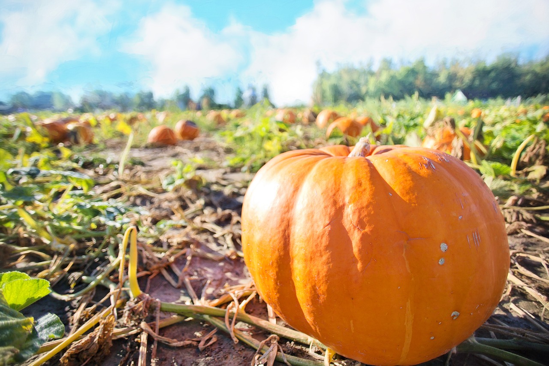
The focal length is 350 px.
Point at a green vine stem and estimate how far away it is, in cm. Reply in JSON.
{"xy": [241, 317], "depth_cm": 50.4}
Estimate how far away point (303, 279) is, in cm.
40.9
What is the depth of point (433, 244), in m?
0.382
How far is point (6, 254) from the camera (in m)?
0.619
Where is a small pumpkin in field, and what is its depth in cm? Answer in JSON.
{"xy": [375, 249], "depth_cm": 38.4}
